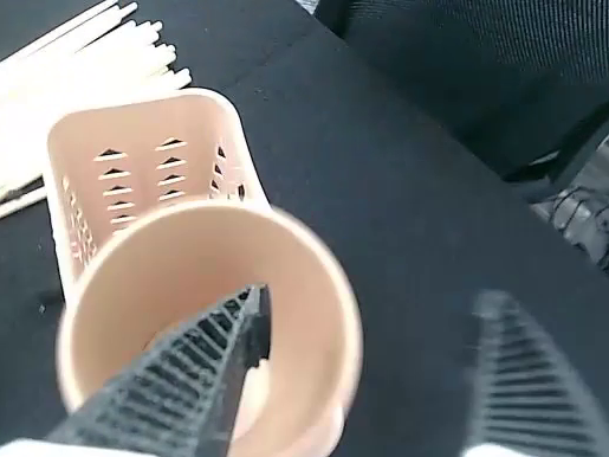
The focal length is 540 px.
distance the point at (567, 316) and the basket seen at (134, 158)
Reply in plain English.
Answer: About 12.5 inches apart.
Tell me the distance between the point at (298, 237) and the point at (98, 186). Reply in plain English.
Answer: Estimated: 4.1 inches.
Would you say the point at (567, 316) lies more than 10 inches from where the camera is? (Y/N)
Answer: Y
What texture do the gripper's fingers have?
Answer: Ridges running across them
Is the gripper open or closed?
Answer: The gripper is open.
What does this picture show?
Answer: A gripper with ribbed dark fingers reaches over a pale pink cup, with a pink basket with holes and a bundle of pale sticks nearby on a dark surface.
